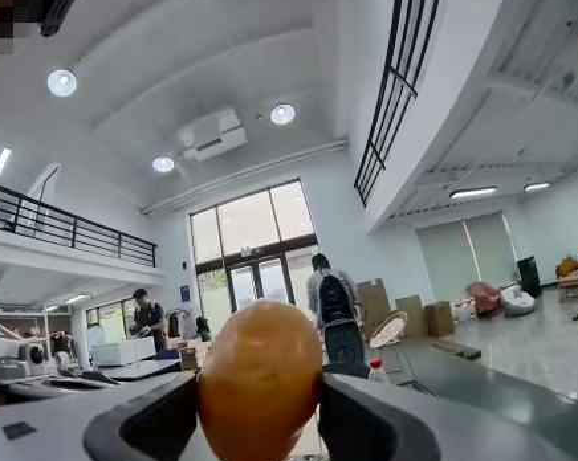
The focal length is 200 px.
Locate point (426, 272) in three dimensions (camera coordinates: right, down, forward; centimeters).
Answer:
(317.2, 81.9, 418.0)

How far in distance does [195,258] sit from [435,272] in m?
5.971

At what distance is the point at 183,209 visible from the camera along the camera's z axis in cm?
532.4

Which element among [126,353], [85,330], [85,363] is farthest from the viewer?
[85,330]

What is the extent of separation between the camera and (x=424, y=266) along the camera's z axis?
422.5cm

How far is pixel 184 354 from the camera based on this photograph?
2.952 metres

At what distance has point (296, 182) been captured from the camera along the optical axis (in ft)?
17.775

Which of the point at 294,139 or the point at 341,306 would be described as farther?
the point at 294,139

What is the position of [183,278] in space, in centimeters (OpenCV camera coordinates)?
(-271.2, 118.2, 459.8)

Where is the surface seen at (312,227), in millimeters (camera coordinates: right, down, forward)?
(569, -87, 4979)

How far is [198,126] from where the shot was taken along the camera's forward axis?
3968 millimetres

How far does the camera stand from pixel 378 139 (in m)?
3.333

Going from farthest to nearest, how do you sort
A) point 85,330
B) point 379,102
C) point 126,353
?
point 85,330
point 379,102
point 126,353

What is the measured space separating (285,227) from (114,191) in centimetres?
456.3

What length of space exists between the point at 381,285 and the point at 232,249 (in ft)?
11.819

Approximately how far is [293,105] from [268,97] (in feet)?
2.149

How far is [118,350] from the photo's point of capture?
1267mm

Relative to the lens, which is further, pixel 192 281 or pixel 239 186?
pixel 239 186

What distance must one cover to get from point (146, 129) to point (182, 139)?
0.958m

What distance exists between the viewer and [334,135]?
5134 mm

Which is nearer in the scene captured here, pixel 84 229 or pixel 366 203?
pixel 84 229

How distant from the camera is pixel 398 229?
4.590 metres

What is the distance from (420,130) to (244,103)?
378.9cm
